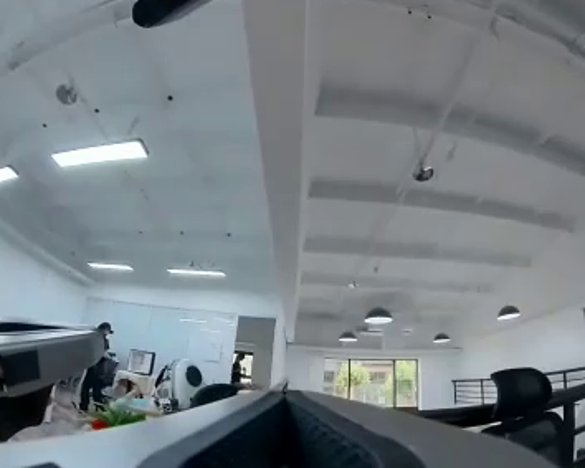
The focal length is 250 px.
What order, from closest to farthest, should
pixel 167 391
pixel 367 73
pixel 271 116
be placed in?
1. pixel 271 116
2. pixel 167 391
3. pixel 367 73

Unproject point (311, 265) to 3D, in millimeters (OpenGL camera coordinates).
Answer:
(417, -678, -5414)

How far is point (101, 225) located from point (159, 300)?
221.6 cm

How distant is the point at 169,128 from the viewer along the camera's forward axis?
285.5 centimetres

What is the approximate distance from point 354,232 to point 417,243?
1.314 meters

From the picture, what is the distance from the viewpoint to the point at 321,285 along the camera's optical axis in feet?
19.126

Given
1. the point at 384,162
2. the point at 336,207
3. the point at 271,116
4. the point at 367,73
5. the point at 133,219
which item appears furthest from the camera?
the point at 133,219

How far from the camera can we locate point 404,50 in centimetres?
192.1

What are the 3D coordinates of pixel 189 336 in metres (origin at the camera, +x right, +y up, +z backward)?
(-2.365, -2.288, -5.124)

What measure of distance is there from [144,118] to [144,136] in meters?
0.301

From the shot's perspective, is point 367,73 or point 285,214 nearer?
point 285,214

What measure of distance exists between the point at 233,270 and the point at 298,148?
16.703 ft

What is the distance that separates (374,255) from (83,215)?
6.151 m

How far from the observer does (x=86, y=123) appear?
2647mm

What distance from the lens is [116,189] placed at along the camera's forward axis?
3.855 m

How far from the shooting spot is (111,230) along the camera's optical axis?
16.505 feet

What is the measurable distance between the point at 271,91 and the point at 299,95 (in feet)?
0.369

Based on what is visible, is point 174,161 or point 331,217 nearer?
point 174,161

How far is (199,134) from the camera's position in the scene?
9.687 ft

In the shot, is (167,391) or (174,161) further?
(174,161)

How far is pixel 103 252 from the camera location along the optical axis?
19.121ft

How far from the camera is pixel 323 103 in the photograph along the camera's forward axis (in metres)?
2.461

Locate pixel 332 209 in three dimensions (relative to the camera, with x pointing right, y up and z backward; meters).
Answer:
(0.644, 0.401, -4.005)
